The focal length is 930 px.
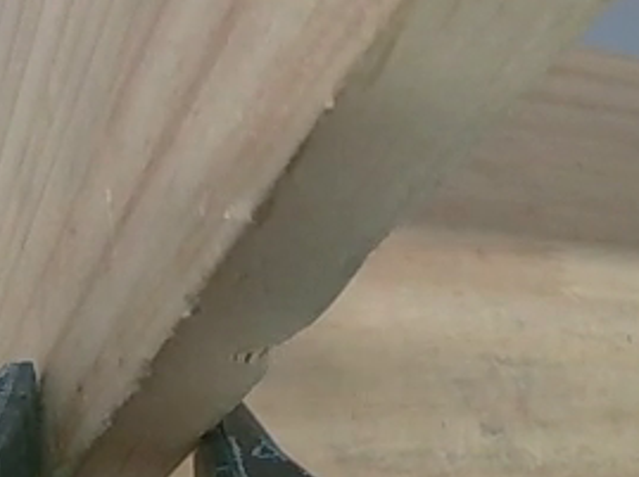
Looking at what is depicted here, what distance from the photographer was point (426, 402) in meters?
0.258

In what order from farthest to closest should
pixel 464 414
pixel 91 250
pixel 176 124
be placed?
pixel 464 414
pixel 91 250
pixel 176 124

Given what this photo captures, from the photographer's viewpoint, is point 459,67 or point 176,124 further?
point 176,124

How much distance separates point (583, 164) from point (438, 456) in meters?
0.142

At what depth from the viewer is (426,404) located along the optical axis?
0.258 meters

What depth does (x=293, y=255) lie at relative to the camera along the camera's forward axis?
0.292 ft

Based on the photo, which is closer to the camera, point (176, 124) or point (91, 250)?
point (176, 124)

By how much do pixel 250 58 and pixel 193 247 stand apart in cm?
2.0

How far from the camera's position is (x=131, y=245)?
0.109 meters

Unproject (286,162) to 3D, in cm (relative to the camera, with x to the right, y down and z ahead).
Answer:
(-0.3, -0.6, 7.9)

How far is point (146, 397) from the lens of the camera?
4.18 inches

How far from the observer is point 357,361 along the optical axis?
0.833 feet

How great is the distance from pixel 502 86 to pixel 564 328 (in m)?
0.236

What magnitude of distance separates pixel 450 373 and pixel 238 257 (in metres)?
0.189

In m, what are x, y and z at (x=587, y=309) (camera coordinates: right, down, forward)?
(0.083, 0.023, 0.310)

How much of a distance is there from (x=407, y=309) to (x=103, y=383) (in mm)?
168

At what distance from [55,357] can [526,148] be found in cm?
23.7

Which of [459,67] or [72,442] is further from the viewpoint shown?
[72,442]

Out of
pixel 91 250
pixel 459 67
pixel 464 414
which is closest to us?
pixel 459 67

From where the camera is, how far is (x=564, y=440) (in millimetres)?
275

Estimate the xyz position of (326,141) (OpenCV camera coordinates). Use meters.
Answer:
(0.000, -0.008, 0.077)

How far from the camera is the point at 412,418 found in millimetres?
253

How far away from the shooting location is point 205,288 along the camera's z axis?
0.300 feet
